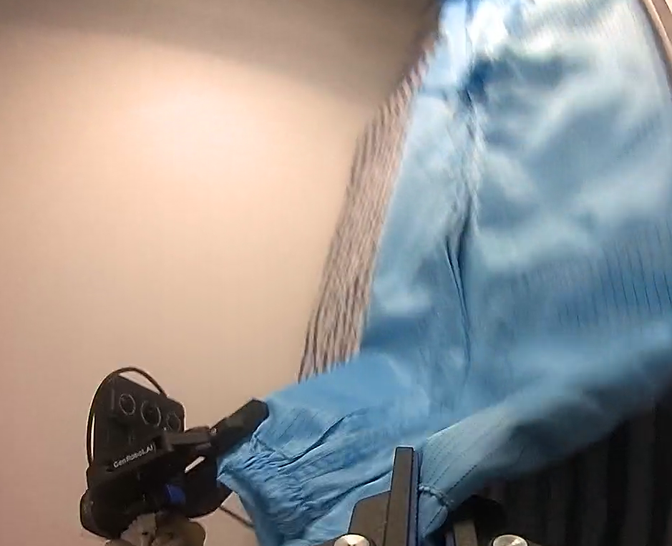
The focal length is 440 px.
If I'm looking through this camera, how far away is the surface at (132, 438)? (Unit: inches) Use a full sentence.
Relative to the camera, the surface at (132, 438) sits at a depth of 11.1 in.

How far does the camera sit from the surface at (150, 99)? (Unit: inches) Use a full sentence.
The distance between the lens and the surface at (150, 99) is 26.6 in.

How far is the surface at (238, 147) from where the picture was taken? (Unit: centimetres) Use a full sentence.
Looking through the camera, the surface at (238, 147) is about 71.7 cm away.

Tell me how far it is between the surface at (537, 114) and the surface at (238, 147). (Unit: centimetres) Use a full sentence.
The direct distance between the surface at (537, 114) and the surface at (238, 147) works out to 55.3 cm.

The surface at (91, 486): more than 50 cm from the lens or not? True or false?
False

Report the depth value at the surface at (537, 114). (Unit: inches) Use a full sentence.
The camera is separated from the surface at (537, 114) by 10.2 in.

